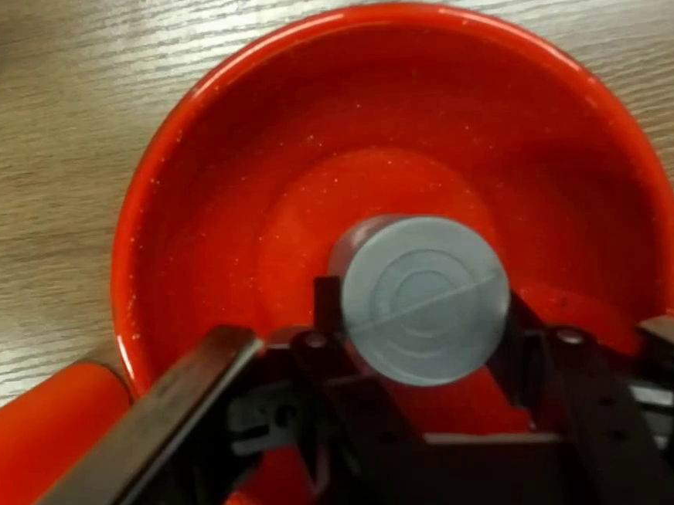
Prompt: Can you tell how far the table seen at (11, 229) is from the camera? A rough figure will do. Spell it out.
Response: two hundred twenty-one millimetres

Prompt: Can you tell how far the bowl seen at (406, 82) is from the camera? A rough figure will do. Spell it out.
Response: one hundred eighty-one millimetres

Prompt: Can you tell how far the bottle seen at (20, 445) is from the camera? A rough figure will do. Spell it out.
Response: one hundred sixty-five millimetres

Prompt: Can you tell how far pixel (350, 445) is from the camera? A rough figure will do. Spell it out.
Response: eighty-nine millimetres

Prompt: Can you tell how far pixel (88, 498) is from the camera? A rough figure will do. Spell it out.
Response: eighty millimetres

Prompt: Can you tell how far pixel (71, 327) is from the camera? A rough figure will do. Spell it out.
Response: two hundred twenty-five millimetres

